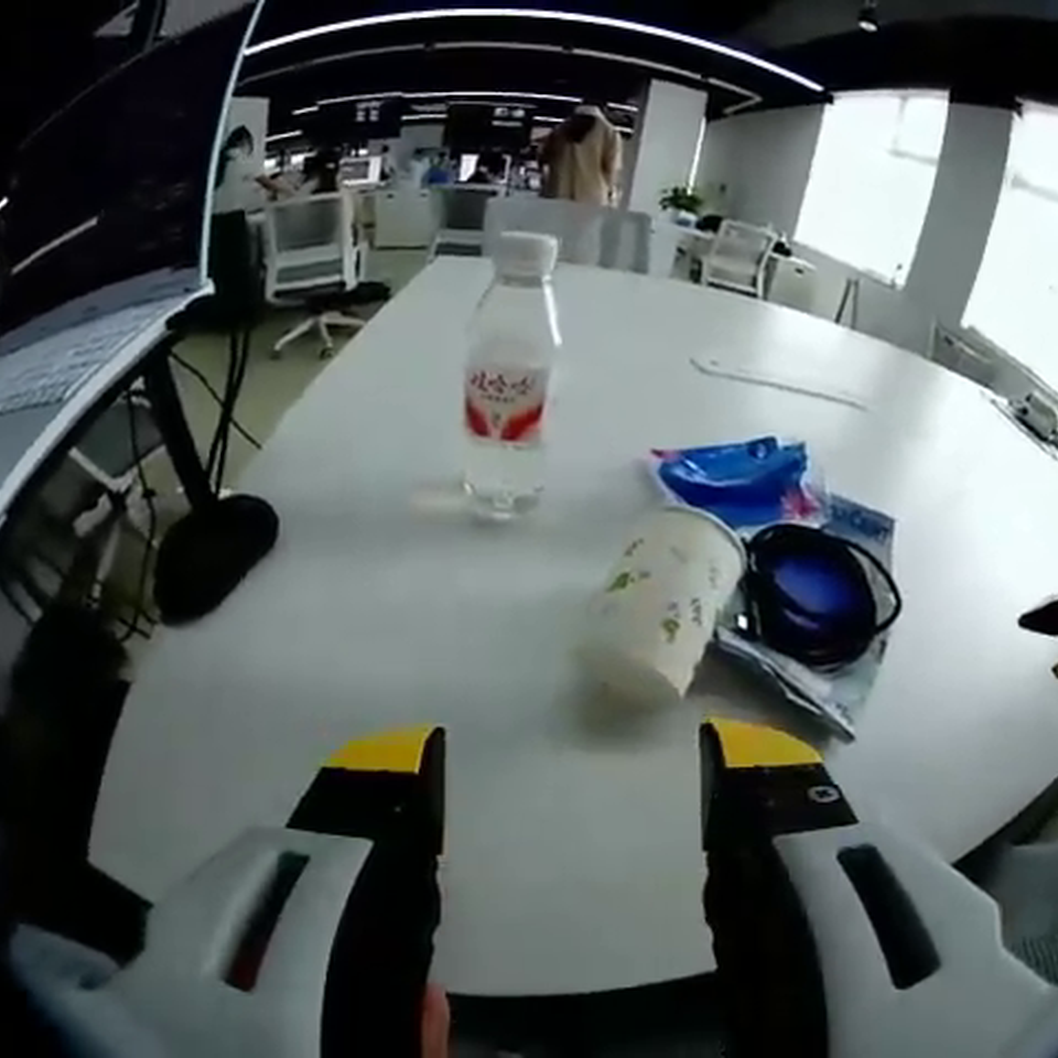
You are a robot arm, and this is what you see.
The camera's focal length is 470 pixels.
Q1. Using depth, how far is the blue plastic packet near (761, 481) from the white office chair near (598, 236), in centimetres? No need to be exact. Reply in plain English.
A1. Just about 98 cm.

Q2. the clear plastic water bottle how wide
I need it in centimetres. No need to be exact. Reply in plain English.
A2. Roughly 4 cm.

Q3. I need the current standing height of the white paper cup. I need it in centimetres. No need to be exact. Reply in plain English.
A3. I'd say 7 cm.

